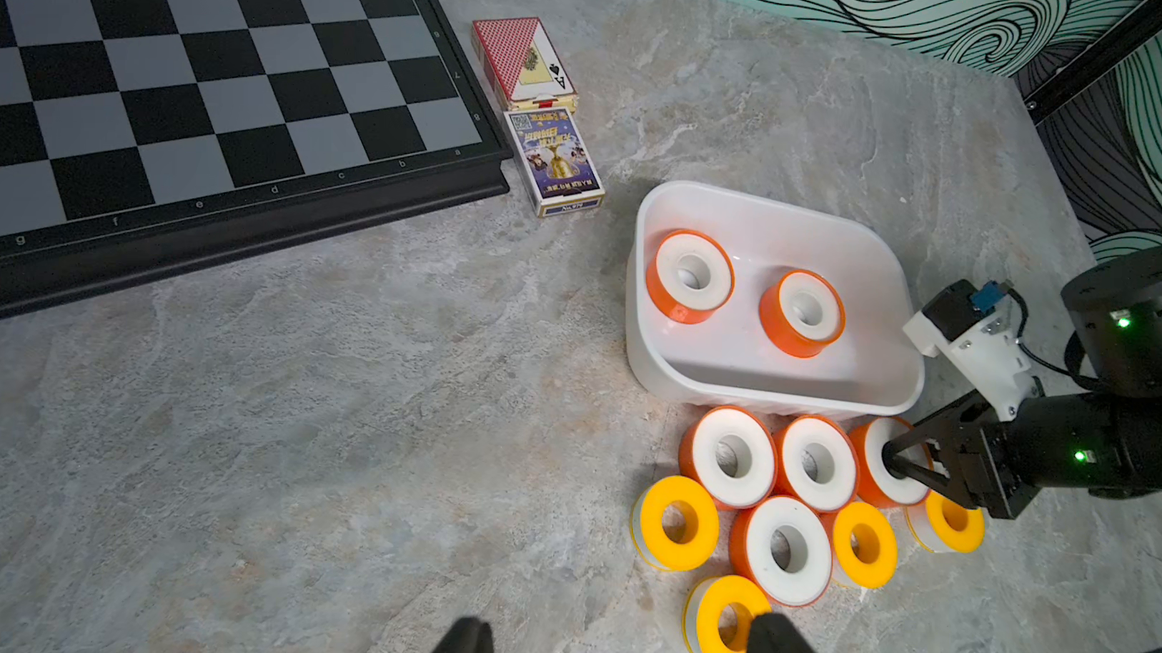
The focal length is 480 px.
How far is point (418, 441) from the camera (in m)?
0.32
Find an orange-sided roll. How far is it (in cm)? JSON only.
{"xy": [799, 305], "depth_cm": 43.5}
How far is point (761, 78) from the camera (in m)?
0.55
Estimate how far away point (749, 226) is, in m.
0.42
